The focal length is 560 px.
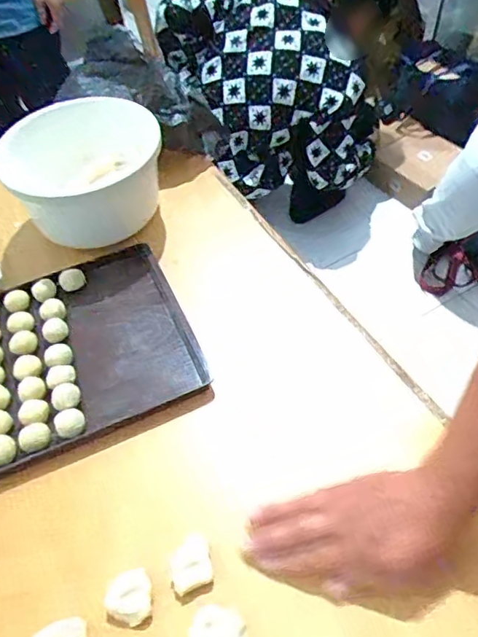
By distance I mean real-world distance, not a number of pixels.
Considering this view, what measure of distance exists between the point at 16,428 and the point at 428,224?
4.183 feet

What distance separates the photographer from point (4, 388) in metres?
0.61

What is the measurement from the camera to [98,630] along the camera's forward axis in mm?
471

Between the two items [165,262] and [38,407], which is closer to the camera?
[38,407]

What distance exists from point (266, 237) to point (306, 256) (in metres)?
0.89

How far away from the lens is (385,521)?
1.515 feet

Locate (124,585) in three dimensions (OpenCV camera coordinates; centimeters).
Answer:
(-9.7, 22.6, 48.0)

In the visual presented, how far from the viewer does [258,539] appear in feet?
1.62

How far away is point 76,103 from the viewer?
0.76m

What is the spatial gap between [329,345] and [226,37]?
914 millimetres

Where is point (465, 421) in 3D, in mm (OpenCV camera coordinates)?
(186, 84, 462)

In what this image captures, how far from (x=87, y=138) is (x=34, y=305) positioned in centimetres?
24.8

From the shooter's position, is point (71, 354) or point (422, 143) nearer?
point (71, 354)

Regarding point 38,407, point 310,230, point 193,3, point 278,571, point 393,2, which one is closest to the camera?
point 278,571

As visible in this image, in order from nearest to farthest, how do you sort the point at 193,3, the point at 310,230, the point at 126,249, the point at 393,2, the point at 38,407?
1. the point at 38,407
2. the point at 126,249
3. the point at 193,3
4. the point at 310,230
5. the point at 393,2

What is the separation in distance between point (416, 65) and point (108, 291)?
1602mm

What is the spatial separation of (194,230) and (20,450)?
0.36 meters

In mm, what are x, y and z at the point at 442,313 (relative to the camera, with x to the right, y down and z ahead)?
(574, -16, 1576)

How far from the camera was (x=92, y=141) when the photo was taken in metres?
0.77

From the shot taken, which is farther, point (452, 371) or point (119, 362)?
point (452, 371)

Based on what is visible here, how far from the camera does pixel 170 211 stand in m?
0.75

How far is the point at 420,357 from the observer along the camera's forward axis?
5.205ft

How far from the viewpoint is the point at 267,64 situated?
1381 millimetres
